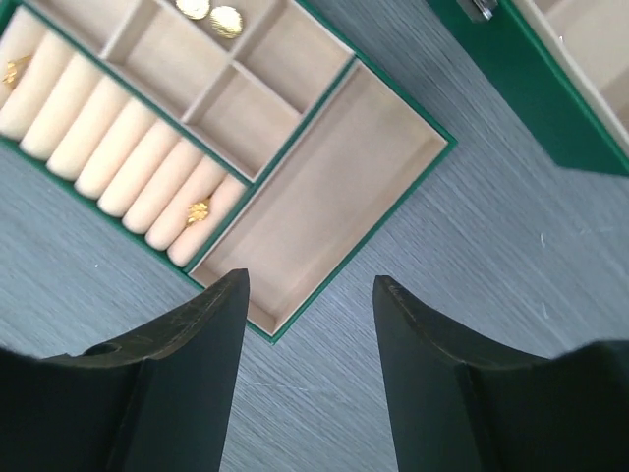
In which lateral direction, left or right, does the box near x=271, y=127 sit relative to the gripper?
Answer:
left
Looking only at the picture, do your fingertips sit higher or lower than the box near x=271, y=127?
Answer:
lower
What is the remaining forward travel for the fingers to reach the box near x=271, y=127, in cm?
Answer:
10.5 centimeters
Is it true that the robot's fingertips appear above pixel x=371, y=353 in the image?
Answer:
yes
